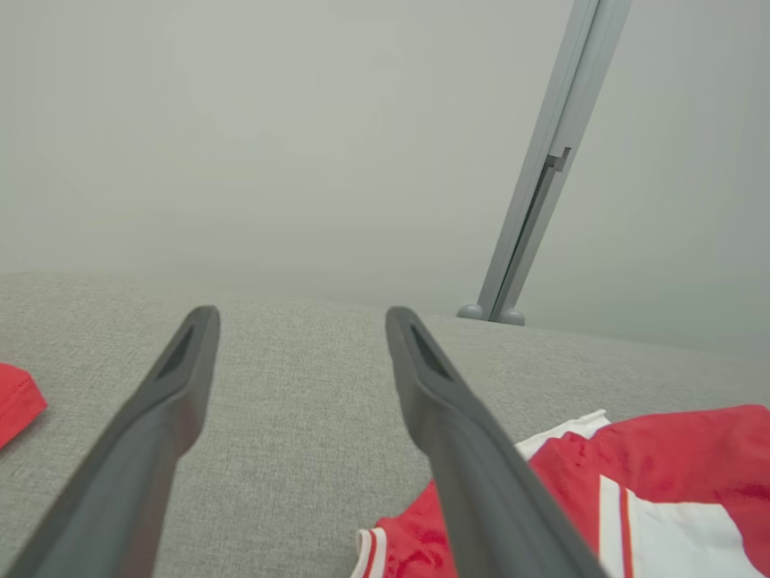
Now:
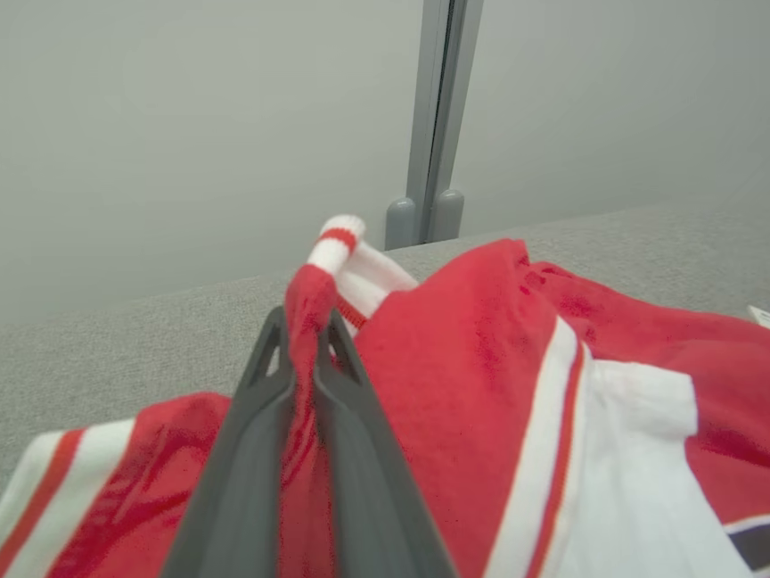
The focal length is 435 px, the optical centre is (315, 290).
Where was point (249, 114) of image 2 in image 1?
[378, 212]
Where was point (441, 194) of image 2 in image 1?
[506, 311]
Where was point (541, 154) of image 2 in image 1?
[595, 302]
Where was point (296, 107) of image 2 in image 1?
[412, 216]
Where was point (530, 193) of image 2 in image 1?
[581, 331]
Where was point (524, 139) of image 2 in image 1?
[582, 286]
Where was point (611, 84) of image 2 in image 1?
[661, 261]
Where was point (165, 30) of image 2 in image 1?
[342, 146]
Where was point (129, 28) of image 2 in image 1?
[321, 140]
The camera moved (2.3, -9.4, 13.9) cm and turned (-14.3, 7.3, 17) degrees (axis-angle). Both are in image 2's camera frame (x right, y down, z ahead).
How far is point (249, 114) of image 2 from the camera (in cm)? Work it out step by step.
Match in image 1: (378, 212)
Lens distortion: small
Corrected for the turn = (378, 212) rotated by (14.3, -7.3, -17) degrees = (281, 86)
Parallax in x = 281 - 249 = 32 px
Pixels from centre = 281 - 315 = -34 px
Depth = (focal length * move right - pixels from centre * move ahead) / parallax = (435 * 2.3 - (-34) * 13.9) / 32 = (1000.5 - (-472.6)) / 32 = 1473.1 / 32 = 46.0 cm
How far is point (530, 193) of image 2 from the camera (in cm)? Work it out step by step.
Match in image 1: (581, 331)
Lens distortion: small
Corrected for the turn = (581, 331) rotated by (14.3, -7.3, -17) degrees = (501, 155)
Parallax in y = 155 - 193 = -38 px
Pixels from centre = 155 - 290 = -135 px
Depth = (focal length * move down - pixels from centre * move ahead) / parallax = (435 * (-9.4) - (-135) * 13.9) / (-38) = (-4089 - (-1876.5)) / (-38) = -2212.5 / (-38) = 58.2 cm
